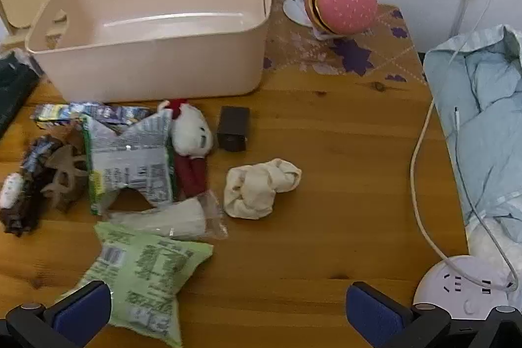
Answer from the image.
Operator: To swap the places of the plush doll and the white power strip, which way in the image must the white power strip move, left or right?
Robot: left
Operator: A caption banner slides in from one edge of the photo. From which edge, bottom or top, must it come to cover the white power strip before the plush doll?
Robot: bottom
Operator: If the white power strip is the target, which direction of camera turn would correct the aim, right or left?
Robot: right
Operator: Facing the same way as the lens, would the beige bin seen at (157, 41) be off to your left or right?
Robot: left
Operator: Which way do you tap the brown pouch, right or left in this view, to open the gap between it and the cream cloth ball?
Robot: left
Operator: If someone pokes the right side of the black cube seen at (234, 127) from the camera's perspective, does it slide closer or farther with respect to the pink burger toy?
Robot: farther
